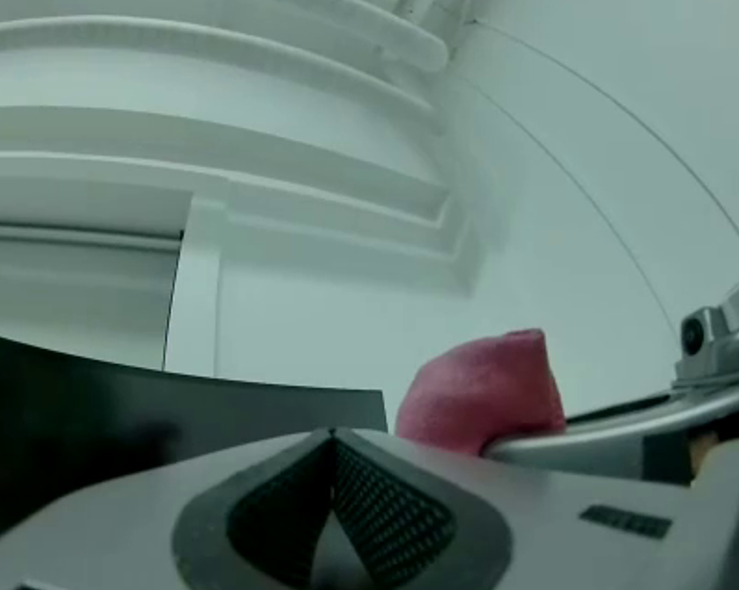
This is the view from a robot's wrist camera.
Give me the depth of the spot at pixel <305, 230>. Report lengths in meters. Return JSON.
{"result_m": 0.792}
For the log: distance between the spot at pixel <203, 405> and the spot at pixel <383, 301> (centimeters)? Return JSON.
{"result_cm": 63.1}
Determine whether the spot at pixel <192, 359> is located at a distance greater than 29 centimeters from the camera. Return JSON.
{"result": true}
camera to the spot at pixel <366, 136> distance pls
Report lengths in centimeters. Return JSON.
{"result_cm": 103.8}
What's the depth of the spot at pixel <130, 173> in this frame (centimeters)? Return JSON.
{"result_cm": 55.6}
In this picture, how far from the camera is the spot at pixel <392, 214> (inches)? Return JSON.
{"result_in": 41.8}
